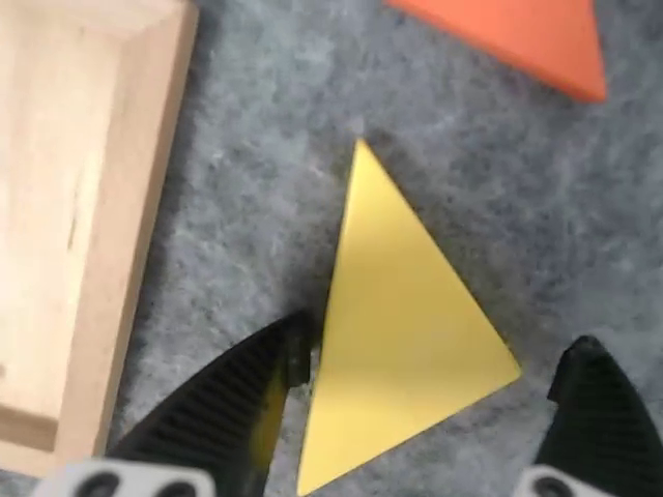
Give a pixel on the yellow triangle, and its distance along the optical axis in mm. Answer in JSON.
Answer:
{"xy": [399, 331], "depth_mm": 110}

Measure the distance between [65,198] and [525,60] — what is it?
99 millimetres

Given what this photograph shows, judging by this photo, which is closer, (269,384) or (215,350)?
(269,384)

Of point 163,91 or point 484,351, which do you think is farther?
point 484,351

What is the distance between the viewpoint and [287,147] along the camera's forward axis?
0.332 ft

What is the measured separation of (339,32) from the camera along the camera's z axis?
9.3 cm

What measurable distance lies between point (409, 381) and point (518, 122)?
0.064m

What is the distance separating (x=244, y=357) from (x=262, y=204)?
0.034m

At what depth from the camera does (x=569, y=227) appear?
0.108m

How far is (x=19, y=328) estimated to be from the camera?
0.377ft

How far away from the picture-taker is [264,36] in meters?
0.093

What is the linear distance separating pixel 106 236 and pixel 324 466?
0.079m

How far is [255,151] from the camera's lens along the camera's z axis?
101 mm

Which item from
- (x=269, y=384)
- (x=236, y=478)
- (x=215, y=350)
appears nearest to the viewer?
(x=236, y=478)

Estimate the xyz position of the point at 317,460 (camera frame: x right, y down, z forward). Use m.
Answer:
(-0.006, 0.056, 0.123)

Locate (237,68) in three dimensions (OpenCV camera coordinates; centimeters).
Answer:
(-2.1, -3.7, 9.5)

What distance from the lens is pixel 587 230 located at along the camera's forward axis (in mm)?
108

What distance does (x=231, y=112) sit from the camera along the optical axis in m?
0.098
